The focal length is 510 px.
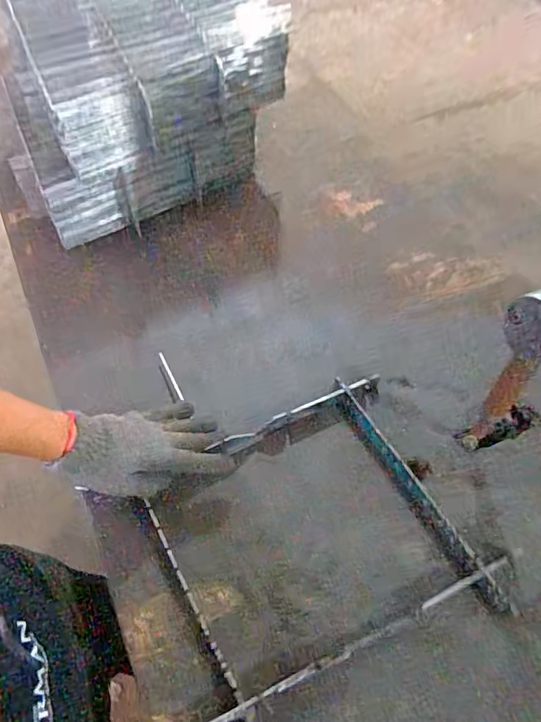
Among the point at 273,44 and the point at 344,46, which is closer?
the point at 273,44

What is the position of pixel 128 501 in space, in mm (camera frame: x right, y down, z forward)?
(-158, 158, 527)

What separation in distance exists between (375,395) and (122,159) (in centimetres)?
50.1

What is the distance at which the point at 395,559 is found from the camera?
0.52 metres

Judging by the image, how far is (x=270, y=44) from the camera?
2.733 ft

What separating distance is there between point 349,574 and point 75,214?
651mm

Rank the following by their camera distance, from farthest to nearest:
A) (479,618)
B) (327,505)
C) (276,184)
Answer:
(276,184)
(327,505)
(479,618)

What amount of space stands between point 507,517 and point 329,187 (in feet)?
2.01

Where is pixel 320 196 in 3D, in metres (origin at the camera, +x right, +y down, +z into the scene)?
(0.073, -0.249, 0.931)

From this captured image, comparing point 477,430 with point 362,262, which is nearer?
point 477,430

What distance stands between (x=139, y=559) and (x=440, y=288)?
561 millimetres

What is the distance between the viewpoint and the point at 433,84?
3.825 ft

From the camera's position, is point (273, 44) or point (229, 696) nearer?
point (229, 696)

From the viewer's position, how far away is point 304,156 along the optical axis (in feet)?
3.24

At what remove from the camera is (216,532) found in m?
0.54

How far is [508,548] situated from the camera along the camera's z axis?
53.1cm

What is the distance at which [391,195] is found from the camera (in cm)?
93.8

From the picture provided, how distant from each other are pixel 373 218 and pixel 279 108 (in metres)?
0.32

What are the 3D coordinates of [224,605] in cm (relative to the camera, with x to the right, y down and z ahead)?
(-4.9, 25.5, 48.3)

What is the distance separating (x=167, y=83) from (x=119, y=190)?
153mm

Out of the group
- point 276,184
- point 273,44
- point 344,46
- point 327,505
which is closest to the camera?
point 327,505

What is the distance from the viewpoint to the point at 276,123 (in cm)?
103.4

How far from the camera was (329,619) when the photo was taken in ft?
1.58
